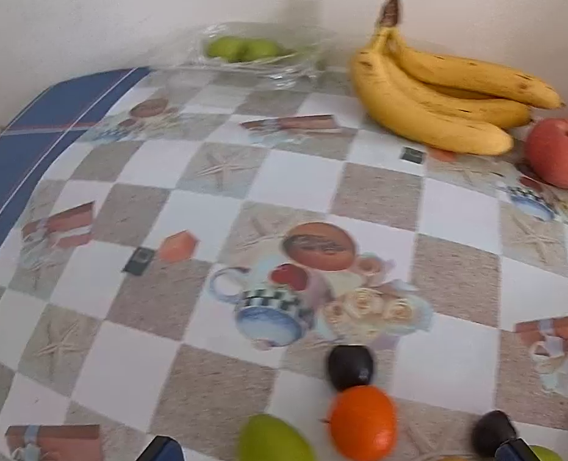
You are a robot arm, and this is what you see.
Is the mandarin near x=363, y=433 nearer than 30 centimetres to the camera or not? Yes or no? Yes
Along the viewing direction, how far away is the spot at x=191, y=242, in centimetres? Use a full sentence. The depth of the spot at x=191, y=242 is 27.6 centimetres.
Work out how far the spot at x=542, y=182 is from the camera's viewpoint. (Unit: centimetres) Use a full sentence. From where the picture was taken, the spot at x=542, y=182 is about 30.2 centimetres away.
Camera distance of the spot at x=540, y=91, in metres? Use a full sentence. Seen from the camera, the spot at x=540, y=91 lies at a depth of 0.301 metres.
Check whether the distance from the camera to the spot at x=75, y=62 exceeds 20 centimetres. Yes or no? Yes
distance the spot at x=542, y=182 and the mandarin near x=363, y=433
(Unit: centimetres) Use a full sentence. distance from the spot at x=542, y=182 to the mandarin near x=363, y=433 is roughly 30.1 centimetres
